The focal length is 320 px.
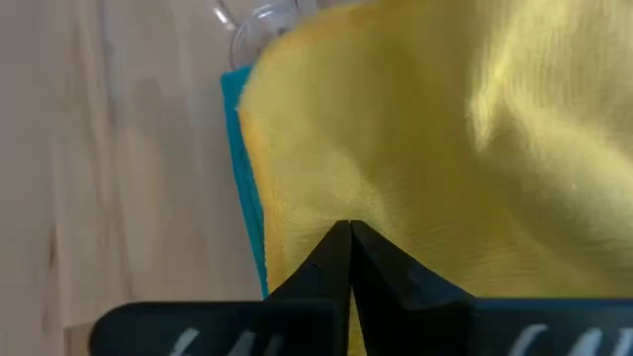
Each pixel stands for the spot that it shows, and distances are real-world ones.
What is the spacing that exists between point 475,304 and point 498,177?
8.5 cm

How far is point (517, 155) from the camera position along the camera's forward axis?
10.6cm

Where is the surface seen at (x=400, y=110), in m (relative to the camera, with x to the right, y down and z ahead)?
(0.029, -0.026, 0.119)

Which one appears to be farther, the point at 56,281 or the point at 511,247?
the point at 56,281

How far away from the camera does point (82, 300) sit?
0.593 feet

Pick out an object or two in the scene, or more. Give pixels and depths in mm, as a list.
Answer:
- yellow towel [415, 129]: 117 mm

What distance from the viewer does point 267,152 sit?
4.77 inches

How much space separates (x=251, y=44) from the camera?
7.38 inches

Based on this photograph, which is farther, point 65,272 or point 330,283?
point 65,272

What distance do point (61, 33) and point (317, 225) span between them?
22.4 cm

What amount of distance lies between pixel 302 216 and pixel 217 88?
11.2cm

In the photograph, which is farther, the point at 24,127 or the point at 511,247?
the point at 24,127

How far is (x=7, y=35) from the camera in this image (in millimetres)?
214

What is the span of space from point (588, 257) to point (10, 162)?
299 mm

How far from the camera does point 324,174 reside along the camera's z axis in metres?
0.120

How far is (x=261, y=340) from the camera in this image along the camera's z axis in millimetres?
36

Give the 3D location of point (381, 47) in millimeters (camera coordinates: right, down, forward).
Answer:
(23, -50, 121)

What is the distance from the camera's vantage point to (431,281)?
65 mm
